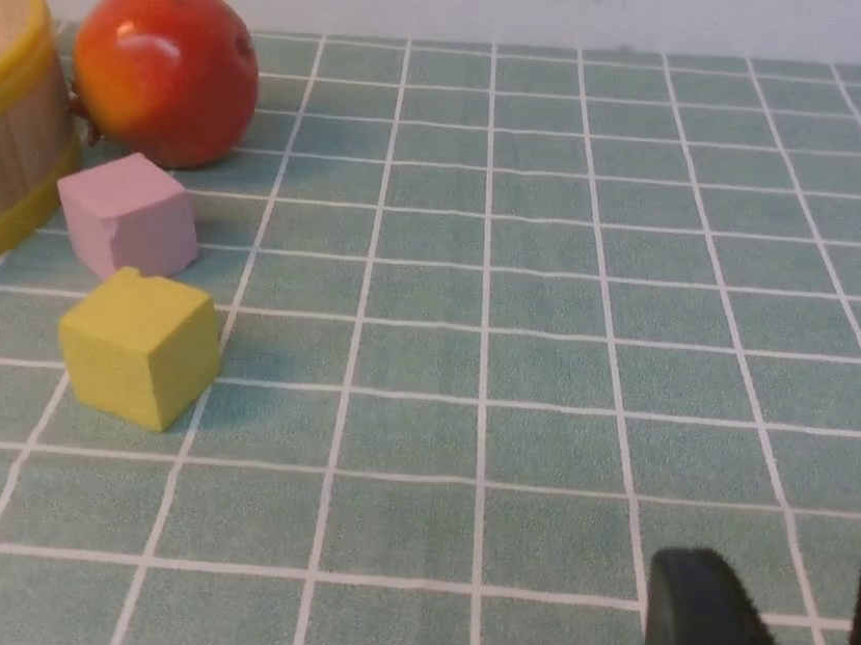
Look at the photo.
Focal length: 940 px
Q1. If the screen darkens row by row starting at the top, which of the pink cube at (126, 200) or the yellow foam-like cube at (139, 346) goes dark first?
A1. the pink cube

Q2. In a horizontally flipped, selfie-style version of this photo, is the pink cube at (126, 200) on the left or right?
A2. right

